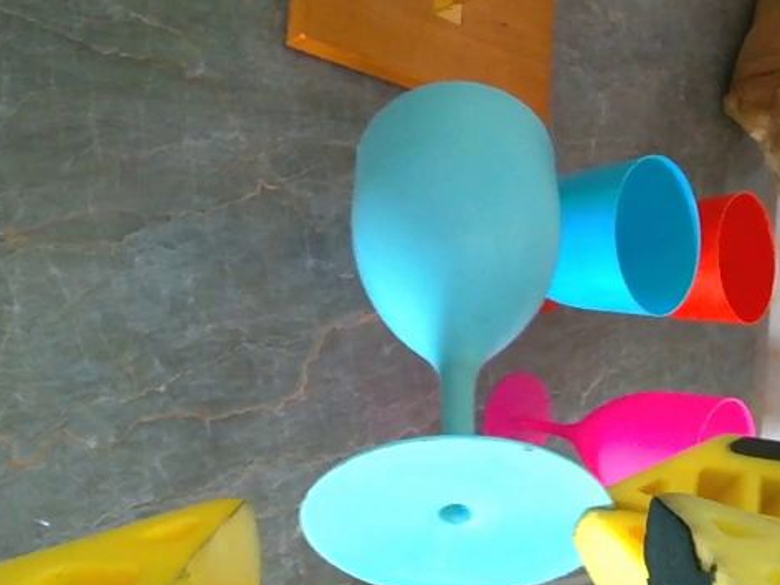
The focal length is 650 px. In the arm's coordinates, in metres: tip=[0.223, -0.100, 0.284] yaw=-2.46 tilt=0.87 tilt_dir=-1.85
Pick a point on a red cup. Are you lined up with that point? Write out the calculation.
Red cup: at (747, 225)
Spot straight below the gripper: (39, 370)
Gap right in the picture ≈ 0.367 m
Gap up in the picture ≈ 0.073 m
Picture right, in the arm's axes = (cos(yaw), sin(yaw)) = (cos(-2.46), sin(-2.46)) = (-0.777, -0.630)
Picture up, in the arm's axes = (-sin(yaw), cos(yaw)) = (0.630, -0.777)
Move = gap right × picture right + gap up × picture up = 0.367 × (-0.777, -0.630) + 0.073 × (0.630, -0.777) = (-0.239, -0.288) m
Target = tip + move = (0.223, -0.100) + (-0.239, -0.288) = (-0.016, -0.388) m
Length of the move = √((-0.239)² + (-0.288)²) = 0.374 m
Lined up (within 0.02 m)? 0.374 ≥ 0.02, so no
